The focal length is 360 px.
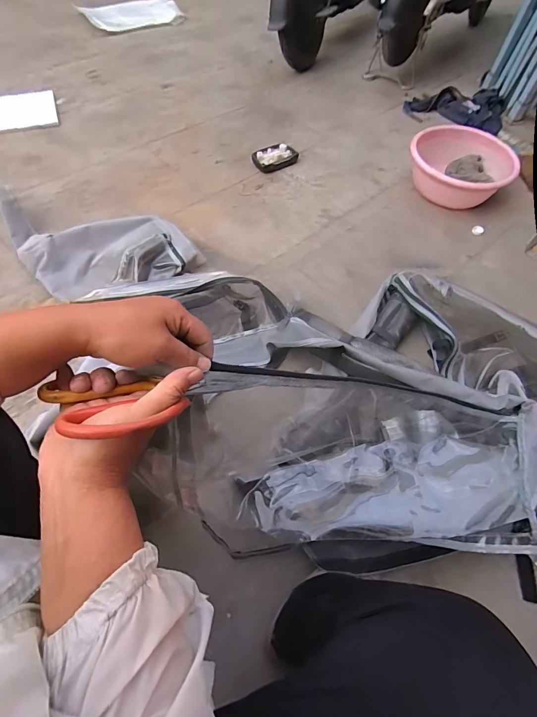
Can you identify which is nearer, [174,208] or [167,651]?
[167,651]

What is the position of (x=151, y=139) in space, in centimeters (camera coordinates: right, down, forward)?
(-45.3, -85.2, 141.5)

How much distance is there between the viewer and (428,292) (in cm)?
92.4

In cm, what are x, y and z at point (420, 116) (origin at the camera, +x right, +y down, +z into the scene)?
(68.6, -109.2, 164.6)

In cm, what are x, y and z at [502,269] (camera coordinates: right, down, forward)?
(72.4, -27.4, 112.8)

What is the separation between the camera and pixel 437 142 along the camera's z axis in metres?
1.333

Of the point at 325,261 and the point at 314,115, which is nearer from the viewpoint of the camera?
the point at 325,261

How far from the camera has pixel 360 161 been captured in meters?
1.436

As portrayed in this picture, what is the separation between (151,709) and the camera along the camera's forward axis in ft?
0.657

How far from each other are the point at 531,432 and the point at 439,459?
157 millimetres

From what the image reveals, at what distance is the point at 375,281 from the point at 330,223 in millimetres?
297

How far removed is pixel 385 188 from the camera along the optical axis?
1346mm

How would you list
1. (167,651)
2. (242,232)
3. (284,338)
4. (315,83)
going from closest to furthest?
(167,651) < (284,338) < (242,232) < (315,83)

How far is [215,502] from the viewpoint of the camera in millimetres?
658

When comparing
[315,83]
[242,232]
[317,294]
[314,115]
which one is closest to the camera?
[317,294]

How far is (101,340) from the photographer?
0.287 metres

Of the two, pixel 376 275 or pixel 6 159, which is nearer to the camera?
pixel 376 275

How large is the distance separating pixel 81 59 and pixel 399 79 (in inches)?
62.92

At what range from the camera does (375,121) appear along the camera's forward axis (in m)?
1.567

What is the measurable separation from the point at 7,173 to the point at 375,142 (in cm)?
139.9

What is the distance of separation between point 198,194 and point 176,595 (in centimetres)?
124.6

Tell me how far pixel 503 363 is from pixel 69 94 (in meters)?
1.939

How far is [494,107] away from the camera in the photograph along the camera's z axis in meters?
1.665
